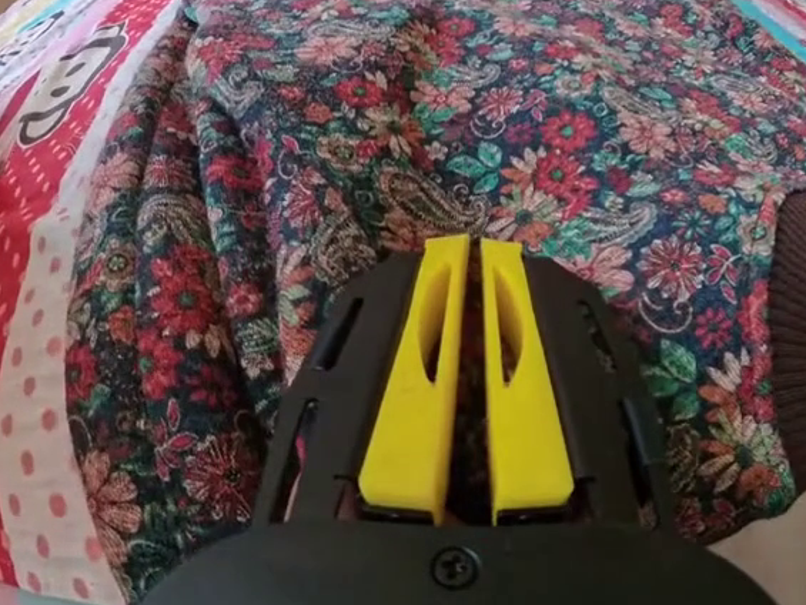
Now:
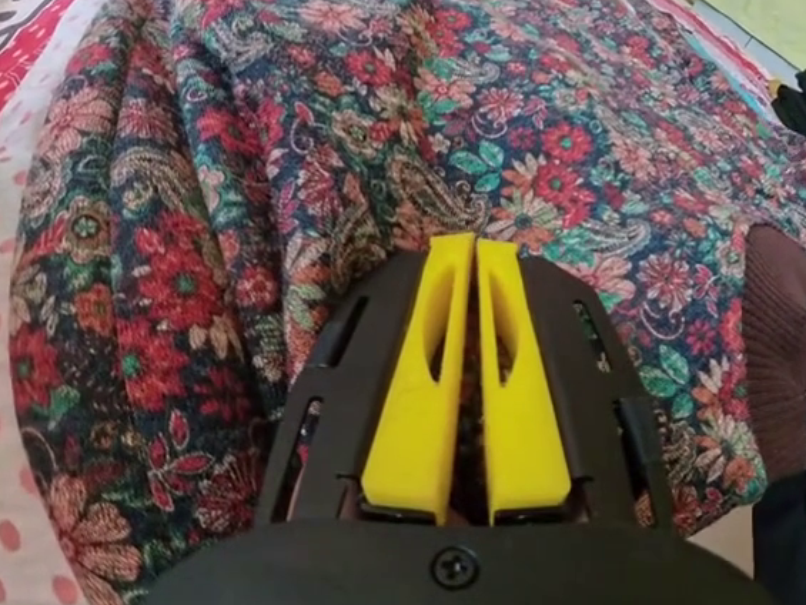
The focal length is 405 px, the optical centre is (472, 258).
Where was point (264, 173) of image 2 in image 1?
[263, 202]
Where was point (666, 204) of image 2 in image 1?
[683, 181]
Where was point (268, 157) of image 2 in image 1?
[264, 187]
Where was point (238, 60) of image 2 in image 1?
[237, 108]
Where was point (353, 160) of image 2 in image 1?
[336, 176]
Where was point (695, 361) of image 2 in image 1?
[705, 356]
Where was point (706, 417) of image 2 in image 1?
[718, 419]
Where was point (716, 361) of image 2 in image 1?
[733, 354]
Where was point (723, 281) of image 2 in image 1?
[746, 261]
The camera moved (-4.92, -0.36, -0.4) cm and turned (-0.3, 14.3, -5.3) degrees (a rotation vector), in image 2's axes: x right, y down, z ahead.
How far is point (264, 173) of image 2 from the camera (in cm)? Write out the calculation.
Same point in image 1: (263, 202)
Lens distortion: too large to triangulate
Depth ~ 14.2 cm
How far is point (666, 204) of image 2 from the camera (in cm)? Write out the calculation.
Same point in image 1: (683, 181)
Lens distortion: too large to triangulate
Depth ~ 21.7 cm
